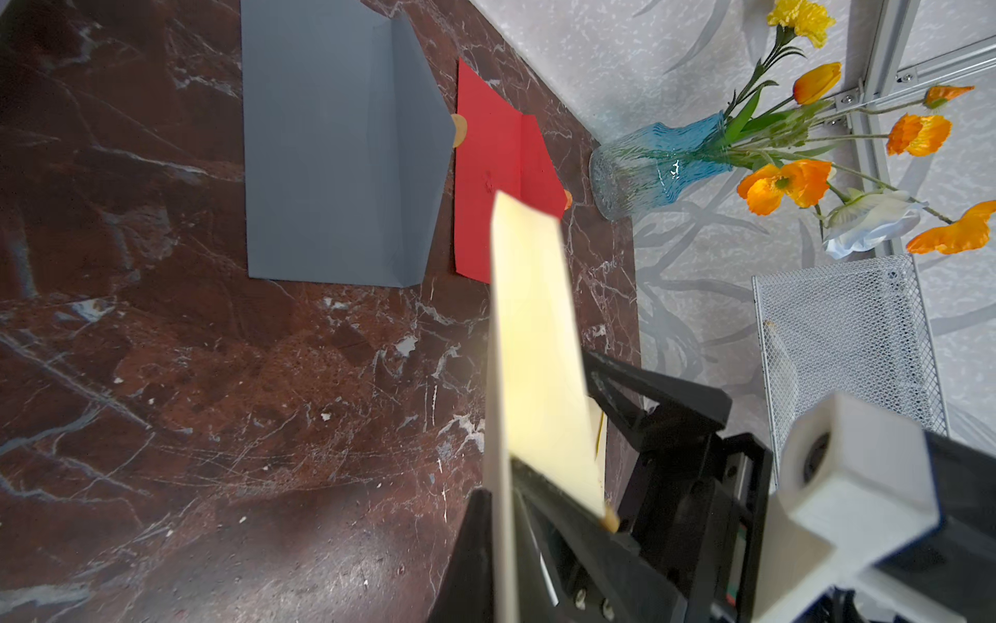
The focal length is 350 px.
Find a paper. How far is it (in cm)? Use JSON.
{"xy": [350, 131], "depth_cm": 27.0}
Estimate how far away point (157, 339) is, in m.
0.177
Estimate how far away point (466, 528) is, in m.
0.078
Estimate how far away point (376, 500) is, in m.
0.257
